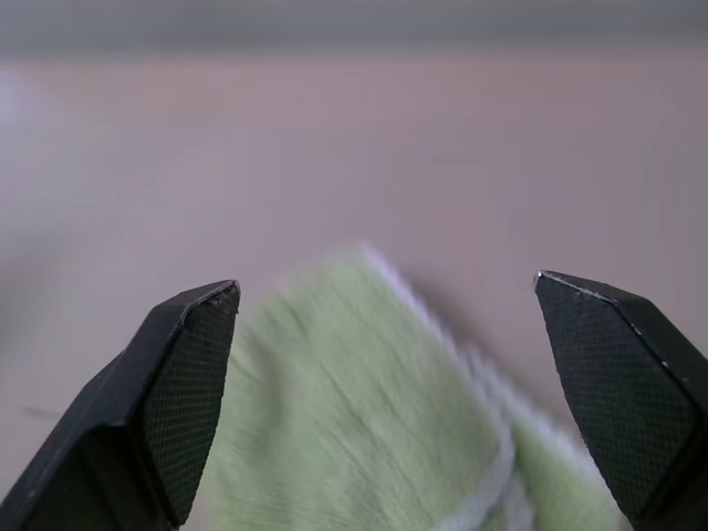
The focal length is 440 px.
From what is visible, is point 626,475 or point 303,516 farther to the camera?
point 303,516

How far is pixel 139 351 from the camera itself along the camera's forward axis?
0.217ft

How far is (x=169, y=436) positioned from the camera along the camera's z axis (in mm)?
65

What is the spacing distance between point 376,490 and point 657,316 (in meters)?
0.142

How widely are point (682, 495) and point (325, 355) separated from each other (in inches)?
7.10

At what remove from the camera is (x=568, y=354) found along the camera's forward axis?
0.089 metres

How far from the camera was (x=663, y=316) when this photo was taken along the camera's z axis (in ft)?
0.237

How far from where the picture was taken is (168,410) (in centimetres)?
6.4

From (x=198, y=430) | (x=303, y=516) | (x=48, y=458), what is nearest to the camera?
(x=48, y=458)

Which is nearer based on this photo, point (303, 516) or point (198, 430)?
point (198, 430)

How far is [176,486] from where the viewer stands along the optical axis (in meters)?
0.067

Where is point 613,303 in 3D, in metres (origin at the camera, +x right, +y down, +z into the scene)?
(0.046, 0.007, 0.075)

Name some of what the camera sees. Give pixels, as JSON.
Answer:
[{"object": "towel", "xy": [365, 420]}]

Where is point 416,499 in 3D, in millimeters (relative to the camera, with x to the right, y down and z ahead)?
(28, 95, 175)

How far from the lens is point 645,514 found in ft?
0.218

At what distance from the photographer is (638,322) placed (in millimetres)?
70

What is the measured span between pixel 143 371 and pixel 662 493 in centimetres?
7.8
